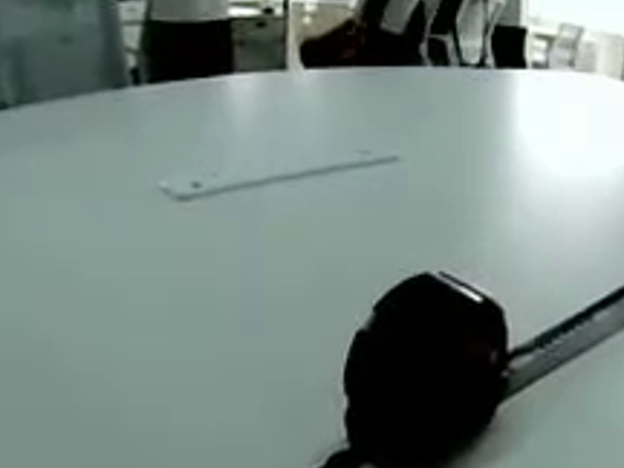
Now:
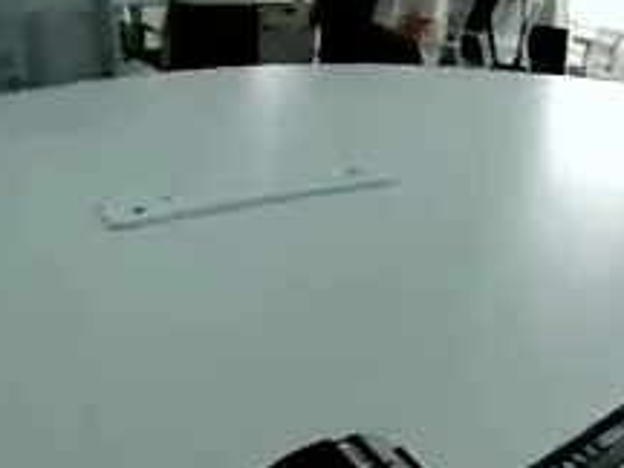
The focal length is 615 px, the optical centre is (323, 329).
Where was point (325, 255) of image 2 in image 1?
[357, 213]
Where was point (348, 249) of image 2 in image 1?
[375, 208]
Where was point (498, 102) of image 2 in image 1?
[474, 95]
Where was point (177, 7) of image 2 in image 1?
[153, 25]
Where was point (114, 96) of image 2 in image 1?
[126, 101]
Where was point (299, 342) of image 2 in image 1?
[354, 270]
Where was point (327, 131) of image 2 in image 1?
[332, 123]
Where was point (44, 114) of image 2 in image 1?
[72, 120]
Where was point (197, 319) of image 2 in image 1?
[270, 258]
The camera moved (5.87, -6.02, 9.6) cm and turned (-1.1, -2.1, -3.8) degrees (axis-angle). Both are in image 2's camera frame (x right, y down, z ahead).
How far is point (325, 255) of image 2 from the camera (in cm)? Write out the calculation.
Same point in image 1: (357, 213)
Lens distortion: small
With the camera's turn undone = (357, 213) rotated by (1.1, 2.1, 3.8) degrees = (388, 204)
Disparity in x = 388 - 325 = 63 px
Pixels from centre = 388 - 323 = 65 px
Depth = (focal length × move right - pixels from centre × move ahead) / disparity = (615 × 5.87 - 65 × 9.6) / 63 = (3610.05 - 624) / 63 = 2986.05 / 63 = 47.4 cm
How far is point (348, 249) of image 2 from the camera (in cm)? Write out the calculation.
Same point in image 1: (375, 208)
Lens distortion: small
With the camera's turn undone = (375, 208) rotated by (1.1, 2.1, 3.8) degrees = (406, 200)
Disparity in x = 406 - 348 = 58 px
Pixels from centre = 406 - 323 = 83 px
Depth = (focal length × move right - pixels from centre × move ahead) / disparity = (615 × 5.87 - 83 × 9.6) / 58 = (3610.05 - 796.8) / 58 = 2813.25 / 58 = 48.5 cm
